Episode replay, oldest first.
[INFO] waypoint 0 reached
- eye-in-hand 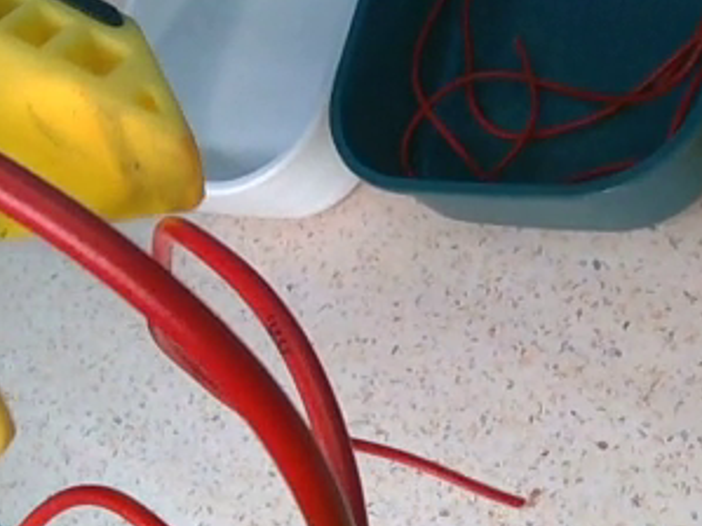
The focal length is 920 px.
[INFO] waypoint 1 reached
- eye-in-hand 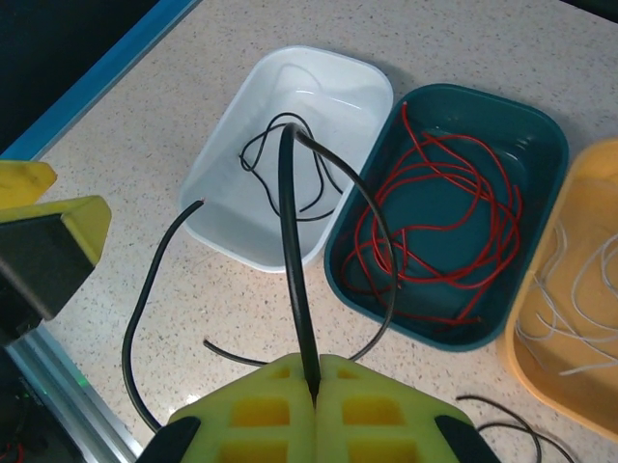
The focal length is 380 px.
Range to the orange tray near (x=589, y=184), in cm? 37.1 cm
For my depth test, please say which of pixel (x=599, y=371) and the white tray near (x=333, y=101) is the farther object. the white tray near (x=333, y=101)
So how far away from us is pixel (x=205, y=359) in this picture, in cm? 39.4 cm
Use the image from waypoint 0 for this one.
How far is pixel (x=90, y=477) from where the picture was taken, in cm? 48.6 cm
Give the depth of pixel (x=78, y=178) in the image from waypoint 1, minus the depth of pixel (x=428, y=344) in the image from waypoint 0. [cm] 8.3 cm
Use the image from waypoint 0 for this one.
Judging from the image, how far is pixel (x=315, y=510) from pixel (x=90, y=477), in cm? 44.0 cm
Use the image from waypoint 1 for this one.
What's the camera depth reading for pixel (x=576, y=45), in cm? 43.7 cm
